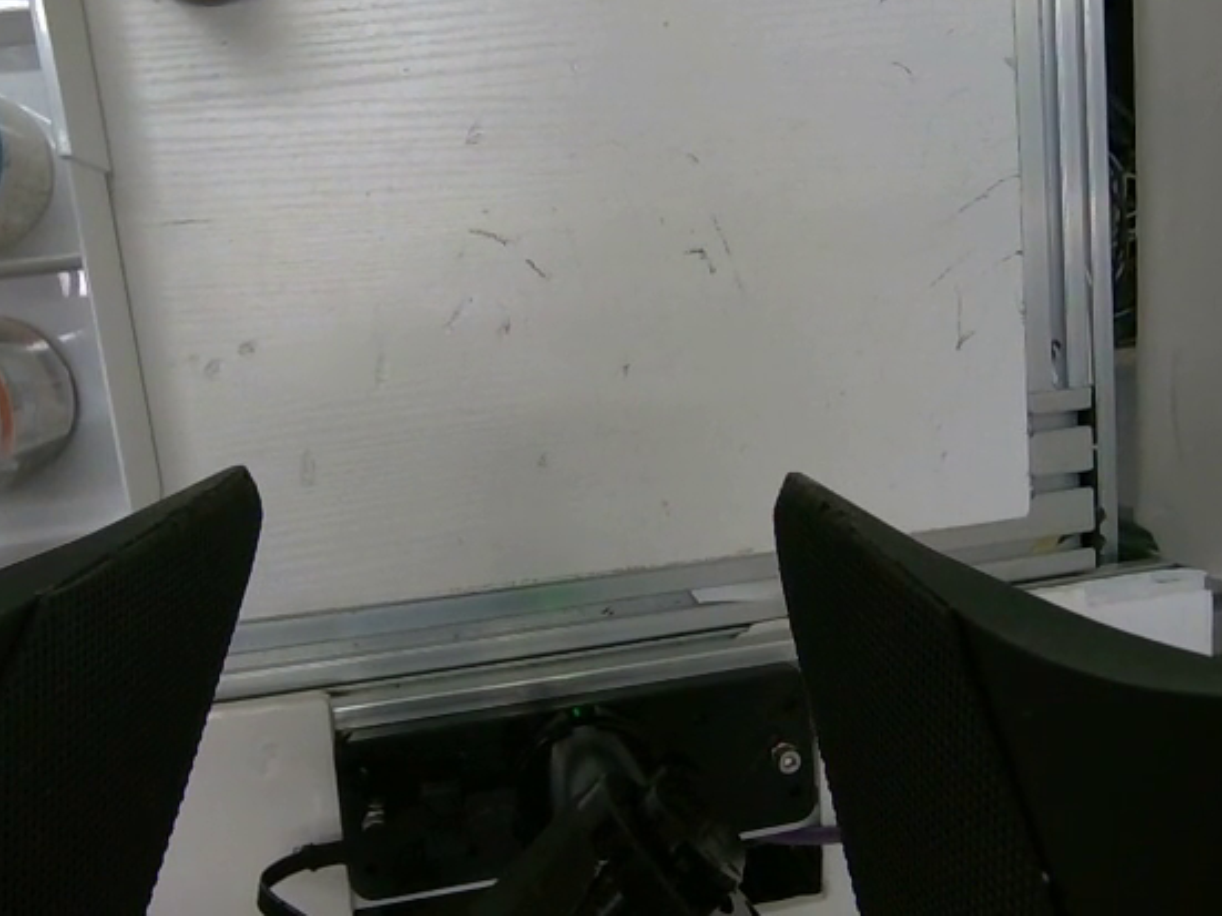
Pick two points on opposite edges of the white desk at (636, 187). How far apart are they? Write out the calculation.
True size ~ 36.5 cm
Edges: (122, 249), (1014, 143)
Size in the image = sqrt((1014 - 122)**2 + (249 - 143)**2) = 898 px
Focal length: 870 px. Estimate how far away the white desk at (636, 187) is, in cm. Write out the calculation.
Depth = focal length * true size / size in the image = 870 * 36.5 / 898 = 35.4 cm
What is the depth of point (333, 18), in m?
0.323
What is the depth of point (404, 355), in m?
0.340
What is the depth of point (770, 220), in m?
0.356
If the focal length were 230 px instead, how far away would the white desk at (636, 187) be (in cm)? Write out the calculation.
Depth = focal length * true size / size in the image = 230 * 36.5 / 898 = 9.3 cm
